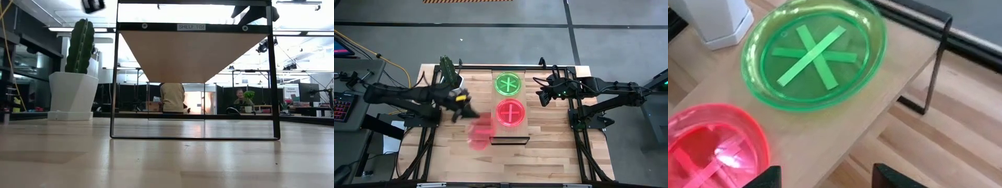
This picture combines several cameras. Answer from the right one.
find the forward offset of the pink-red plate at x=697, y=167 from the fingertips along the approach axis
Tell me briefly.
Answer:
5.9in more.
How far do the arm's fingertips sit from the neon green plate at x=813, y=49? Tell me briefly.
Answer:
8.7in in a straight line.
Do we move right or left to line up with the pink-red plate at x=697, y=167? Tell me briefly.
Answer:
For the pink-red plate at x=697, y=167, it's left.
